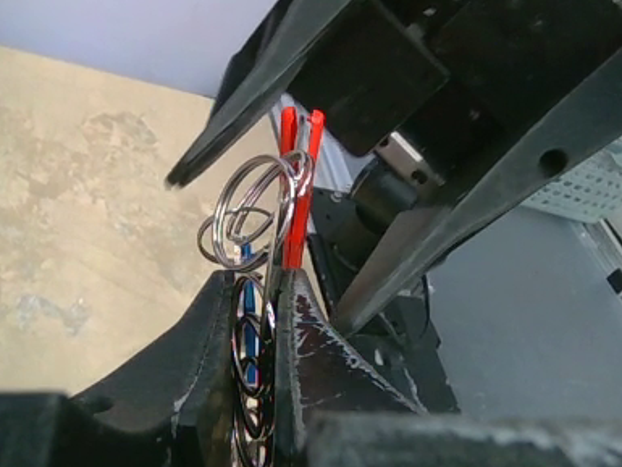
Distance of pixel (357, 47) from the lens? Answer in a sentence.
Answer: It's about 207 mm away.
Estimate how far from the lens pixel (458, 33) is. Tell me briefly.
Answer: Maybe 192 mm.
how much farther is pixel (377, 299) compared to pixel (130, 403)
Tell me briefly.
Answer: 99 mm behind.
How far does the camera sit from pixel (55, 126)? Tell me briefly.
Answer: Approximately 636 mm.
Kindly provide the distance between pixel (55, 126) and pixel (130, 403). Answer in a sentence.
Answer: They're about 625 mm apart.
If I'm looking through this camera, how far away is pixel (357, 390)? Answer in a sentence.
Answer: Its depth is about 81 mm.
What's the distance between pixel (458, 33) and pixel (357, 390)? Answer in a sentence.
Answer: It's about 143 mm.
